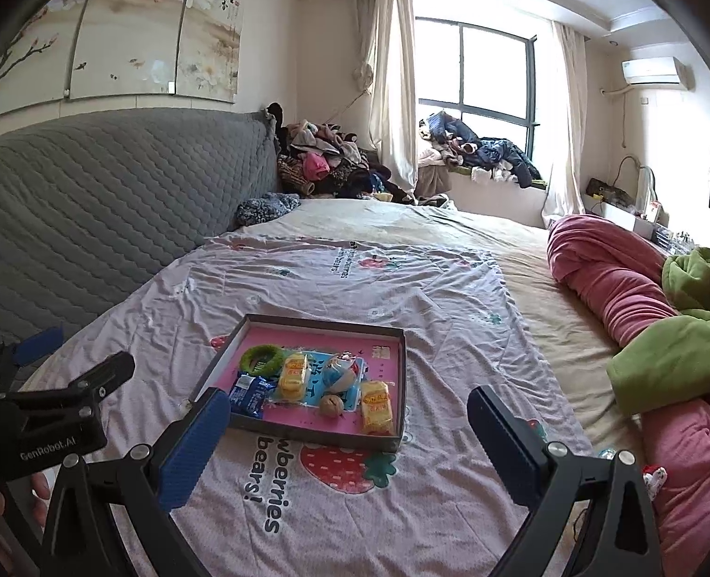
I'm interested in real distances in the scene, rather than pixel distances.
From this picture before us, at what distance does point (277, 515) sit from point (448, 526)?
190 millimetres

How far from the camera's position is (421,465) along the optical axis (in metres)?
0.30

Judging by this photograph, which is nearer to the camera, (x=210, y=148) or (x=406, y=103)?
(x=210, y=148)

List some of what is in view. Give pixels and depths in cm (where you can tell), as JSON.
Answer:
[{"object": "blue snack packet", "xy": [250, 394], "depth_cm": 37.0}, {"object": "brown walnut-like ball", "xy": [330, 406], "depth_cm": 36.0}, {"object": "green ring", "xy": [261, 357]}, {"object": "pink floor", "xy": [383, 370], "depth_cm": 45.5}, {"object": "green blanket", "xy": [672, 363]}]

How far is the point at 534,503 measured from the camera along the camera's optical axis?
5.1cm

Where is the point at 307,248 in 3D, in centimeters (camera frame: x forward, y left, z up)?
(89.5, 14.8, 12.5)

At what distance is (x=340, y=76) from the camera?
2.15m

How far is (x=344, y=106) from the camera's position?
2257 mm

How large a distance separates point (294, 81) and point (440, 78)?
1.65 meters

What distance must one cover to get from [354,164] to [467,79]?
212.4 cm

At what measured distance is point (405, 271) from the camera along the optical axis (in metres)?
0.77

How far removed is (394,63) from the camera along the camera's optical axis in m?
1.95

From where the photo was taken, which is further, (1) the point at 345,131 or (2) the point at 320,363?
(1) the point at 345,131

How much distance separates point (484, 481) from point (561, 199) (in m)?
2.84

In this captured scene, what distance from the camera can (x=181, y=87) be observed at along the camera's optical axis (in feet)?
3.14

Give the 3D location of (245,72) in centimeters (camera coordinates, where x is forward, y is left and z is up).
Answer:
(144.4, 73.1, 148.5)

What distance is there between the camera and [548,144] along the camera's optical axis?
7.462ft

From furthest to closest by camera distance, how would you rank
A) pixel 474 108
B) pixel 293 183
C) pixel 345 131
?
pixel 474 108
pixel 345 131
pixel 293 183
